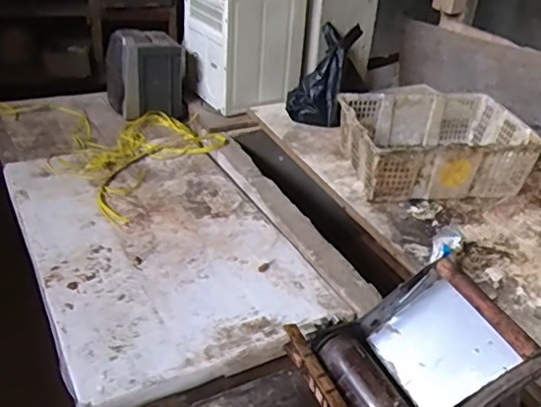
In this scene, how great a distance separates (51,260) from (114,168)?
40.2 centimetres

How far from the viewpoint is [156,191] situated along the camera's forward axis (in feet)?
4.815

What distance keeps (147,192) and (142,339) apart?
525 millimetres

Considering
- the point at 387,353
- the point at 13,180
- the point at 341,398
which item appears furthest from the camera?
the point at 13,180

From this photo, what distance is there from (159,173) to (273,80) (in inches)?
20.53

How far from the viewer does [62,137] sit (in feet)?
5.520

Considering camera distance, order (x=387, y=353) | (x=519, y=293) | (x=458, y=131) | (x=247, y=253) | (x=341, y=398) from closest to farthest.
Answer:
(x=341, y=398) → (x=387, y=353) → (x=519, y=293) → (x=247, y=253) → (x=458, y=131)

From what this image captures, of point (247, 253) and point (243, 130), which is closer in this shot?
point (247, 253)

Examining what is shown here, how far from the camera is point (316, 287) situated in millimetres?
1181

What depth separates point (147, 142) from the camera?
1.680m

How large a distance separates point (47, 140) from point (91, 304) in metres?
0.753

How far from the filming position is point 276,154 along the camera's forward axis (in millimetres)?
1828

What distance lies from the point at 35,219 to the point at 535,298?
3.702ft

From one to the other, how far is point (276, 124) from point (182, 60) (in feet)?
1.433

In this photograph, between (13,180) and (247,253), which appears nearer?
(247,253)

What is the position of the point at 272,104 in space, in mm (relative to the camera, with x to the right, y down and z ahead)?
(8, -318, 1780)

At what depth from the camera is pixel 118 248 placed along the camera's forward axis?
4.041 ft

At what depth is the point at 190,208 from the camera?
139.6cm

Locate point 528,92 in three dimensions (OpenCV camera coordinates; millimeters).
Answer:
(829, -357, 1771)

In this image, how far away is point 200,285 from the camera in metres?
1.152

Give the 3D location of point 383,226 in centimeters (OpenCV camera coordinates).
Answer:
(27.2, 5.5, 133.1)

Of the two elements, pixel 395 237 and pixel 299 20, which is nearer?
pixel 395 237

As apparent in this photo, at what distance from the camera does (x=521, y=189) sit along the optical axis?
4.925ft
